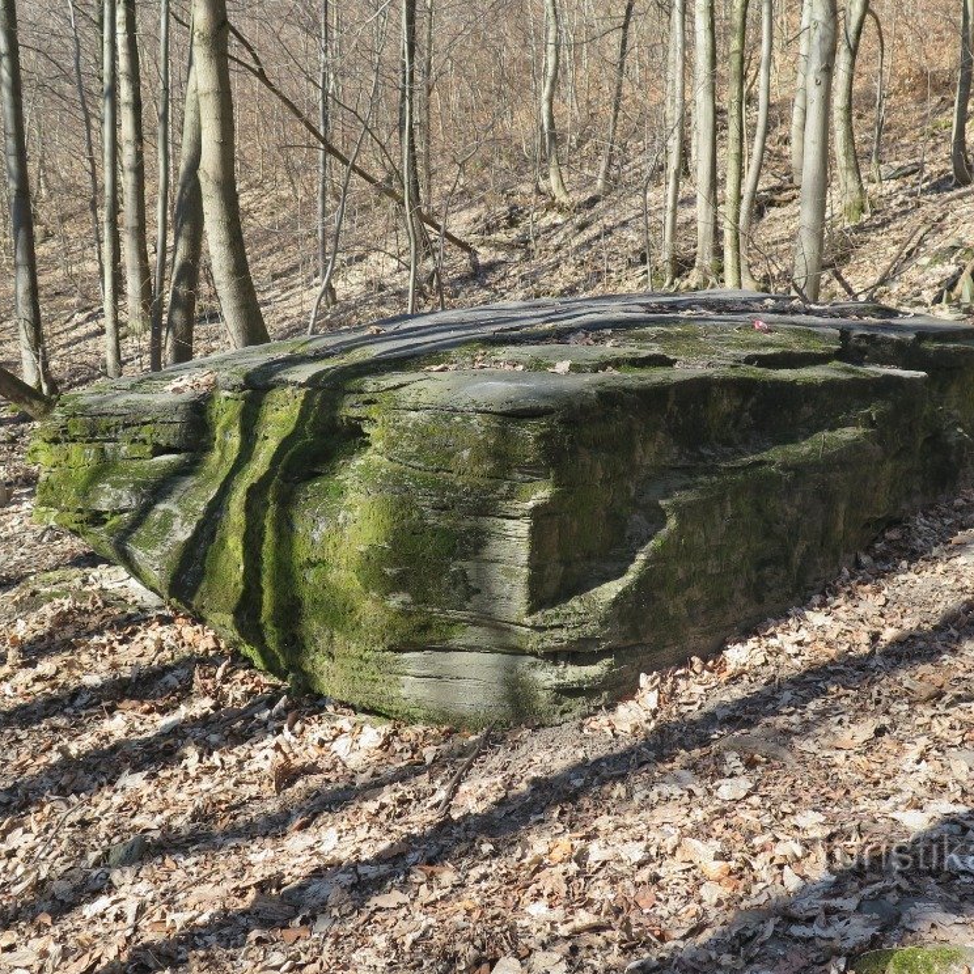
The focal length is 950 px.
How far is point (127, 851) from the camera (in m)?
4.96
